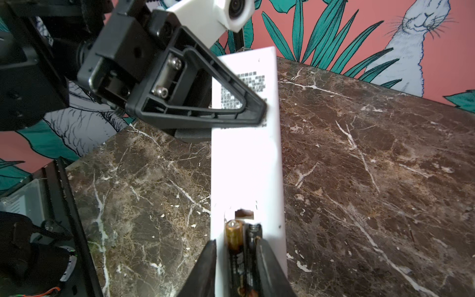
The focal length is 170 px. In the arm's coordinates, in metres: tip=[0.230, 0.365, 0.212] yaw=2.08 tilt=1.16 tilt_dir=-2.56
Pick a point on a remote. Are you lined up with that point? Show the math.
Remote: at (247, 167)
Where the gripper would land, going straight down: (233, 249)
Error right in the picture ~ 0.011 m
Error up in the picture ~ 0.041 m
Picture right, in the arm's axes = (cos(yaw), sin(yaw)) = (cos(2.08), sin(2.08)) = (-0.487, 0.873)
Picture up, in the arm's axes = (-sin(yaw), cos(yaw)) = (-0.873, -0.487)
Move = error right * picture right + error up * picture up = 0.011 * (-0.487, 0.873) + 0.041 * (-0.873, -0.487) = (-0.041, -0.010) m
Goal = tip + move = (0.230, 0.365) + (-0.041, -0.010) = (0.189, 0.355) m
Length of the move = sqrt((-0.041)**2 + (-0.010)**2) = 0.042 m
Lined up (within 0.02 m)? 0.042 >= 0.02, so no
